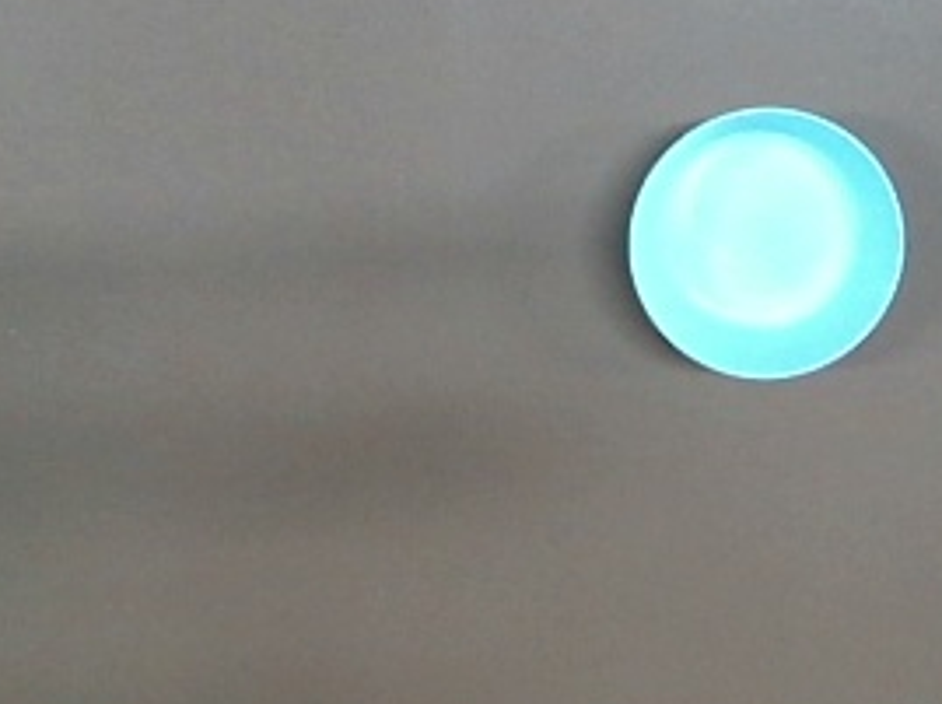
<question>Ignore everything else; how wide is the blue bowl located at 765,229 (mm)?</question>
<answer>About 121 mm.</answer>
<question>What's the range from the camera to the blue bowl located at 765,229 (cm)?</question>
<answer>About 62.6 cm.</answer>
